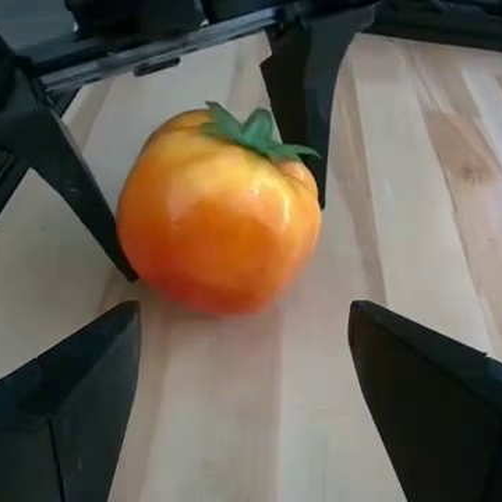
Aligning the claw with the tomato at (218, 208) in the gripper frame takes 1.0 cm to the left and 1.4 cm up.
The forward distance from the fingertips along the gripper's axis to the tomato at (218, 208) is 5.3 cm.
